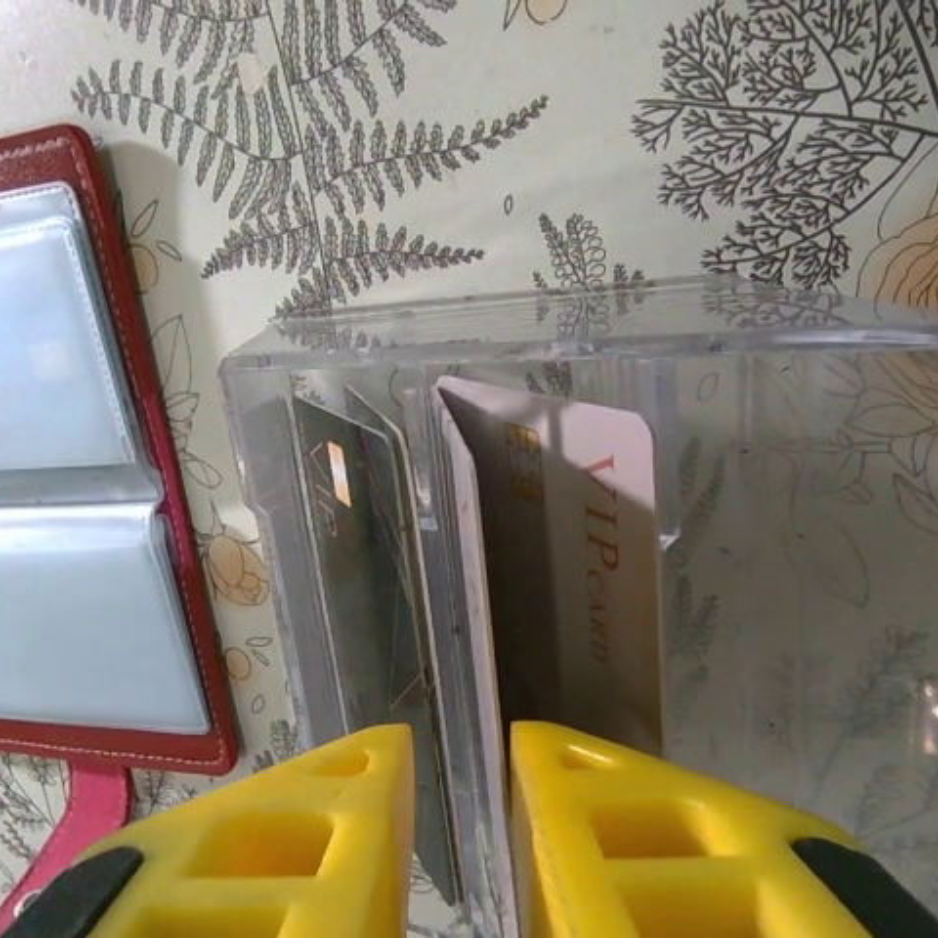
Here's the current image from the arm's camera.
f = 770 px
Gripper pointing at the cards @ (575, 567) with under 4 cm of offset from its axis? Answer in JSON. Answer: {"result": true}
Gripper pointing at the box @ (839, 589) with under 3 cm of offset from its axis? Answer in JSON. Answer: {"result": false}
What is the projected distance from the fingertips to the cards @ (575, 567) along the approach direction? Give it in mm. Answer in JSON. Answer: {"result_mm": 13}
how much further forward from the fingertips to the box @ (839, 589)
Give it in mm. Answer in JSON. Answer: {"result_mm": 49}
